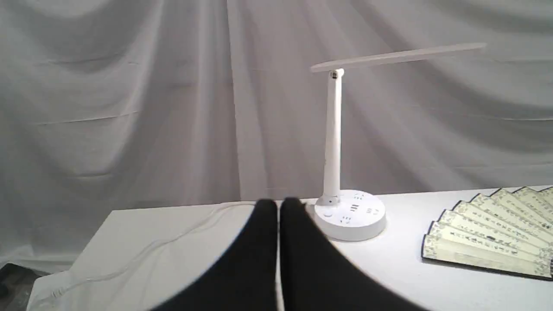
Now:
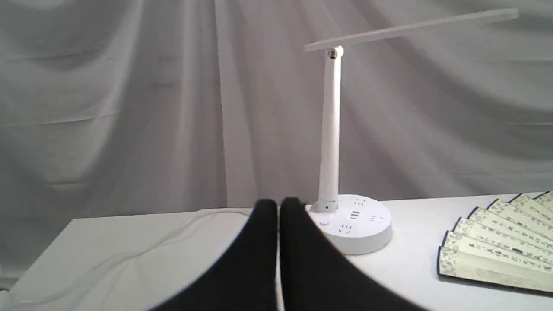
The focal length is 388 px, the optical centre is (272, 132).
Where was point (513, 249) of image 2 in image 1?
[487, 237]
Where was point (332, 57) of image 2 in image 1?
[333, 77]
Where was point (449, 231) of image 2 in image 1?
[434, 221]
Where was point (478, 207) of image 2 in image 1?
[462, 200]
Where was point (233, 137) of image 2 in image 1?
[245, 133]
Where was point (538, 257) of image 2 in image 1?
[507, 243]
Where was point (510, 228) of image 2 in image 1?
[487, 219]
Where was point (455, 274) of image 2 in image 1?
[435, 257]
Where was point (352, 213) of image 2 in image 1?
[352, 206]
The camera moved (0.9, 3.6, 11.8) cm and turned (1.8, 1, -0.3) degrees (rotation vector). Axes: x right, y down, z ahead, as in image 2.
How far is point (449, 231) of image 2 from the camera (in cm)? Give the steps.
In image 1: (434, 221)
Lens distortion: small
Corrected for the turn = (434, 221) rotated by (-1.8, -1, 0.3) degrees = (427, 234)
Shift in x = 427 - 449 = -22 px
Pixels from centre = 427 - 272 = 155 px
Depth = (focal length * move right - pixels from centre * move ahead) / shift = (388 * 0.9 - 155 * 11.8) / (-22) = (349.2 - 1829) / (-22) = -1479.8 / (-22) = 67.3 cm
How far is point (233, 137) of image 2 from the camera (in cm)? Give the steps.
In image 1: (245, 133)
Lens distortion: small
Corrected for the turn = (245, 133) rotated by (-1.8, -1, 0.3) degrees = (238, 145)
Shift in y = 145 - 137 = 8 px, too small to triangulate
Depth by eye ~ 149.9 cm
